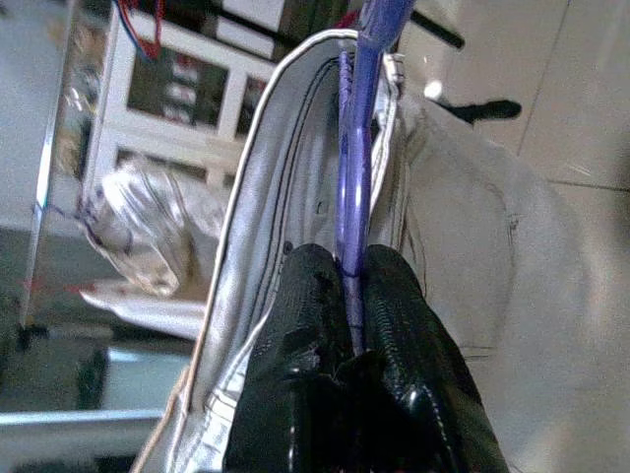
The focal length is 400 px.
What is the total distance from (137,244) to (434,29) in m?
0.830

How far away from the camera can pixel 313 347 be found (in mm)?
62

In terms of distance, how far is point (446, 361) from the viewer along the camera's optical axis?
62mm

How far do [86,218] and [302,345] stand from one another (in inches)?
33.64

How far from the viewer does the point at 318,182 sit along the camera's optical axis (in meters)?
0.157

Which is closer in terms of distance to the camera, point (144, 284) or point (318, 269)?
point (318, 269)

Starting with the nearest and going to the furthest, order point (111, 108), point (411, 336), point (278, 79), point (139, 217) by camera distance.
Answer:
point (411, 336)
point (278, 79)
point (139, 217)
point (111, 108)

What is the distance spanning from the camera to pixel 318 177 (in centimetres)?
15.7

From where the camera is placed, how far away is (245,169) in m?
0.155

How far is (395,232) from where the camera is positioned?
0.139m

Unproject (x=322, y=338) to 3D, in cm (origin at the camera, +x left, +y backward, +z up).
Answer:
(-0.1, -6.3, -1.7)

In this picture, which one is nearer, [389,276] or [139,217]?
[389,276]

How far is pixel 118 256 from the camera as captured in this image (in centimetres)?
82.5

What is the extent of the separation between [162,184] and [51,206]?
28.2cm

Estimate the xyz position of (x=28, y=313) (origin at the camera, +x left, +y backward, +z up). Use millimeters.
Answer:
(570, -786, -161)

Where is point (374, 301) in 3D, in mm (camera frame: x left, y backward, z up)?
(-11, -75, -13)

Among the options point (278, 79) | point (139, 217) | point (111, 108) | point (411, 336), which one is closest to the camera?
point (411, 336)

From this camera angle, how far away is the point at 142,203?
68.8cm

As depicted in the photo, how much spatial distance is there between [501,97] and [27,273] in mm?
1035

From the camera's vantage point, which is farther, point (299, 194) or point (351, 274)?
point (299, 194)

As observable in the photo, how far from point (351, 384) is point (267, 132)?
0.114 meters

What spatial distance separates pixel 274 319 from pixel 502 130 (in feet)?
2.977

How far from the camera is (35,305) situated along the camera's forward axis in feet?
2.662
